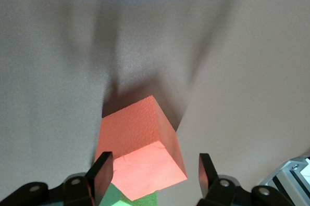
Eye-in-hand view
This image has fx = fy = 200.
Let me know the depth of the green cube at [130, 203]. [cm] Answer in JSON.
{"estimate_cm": 20.0}
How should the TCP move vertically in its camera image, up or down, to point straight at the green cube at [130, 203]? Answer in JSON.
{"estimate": "down"}
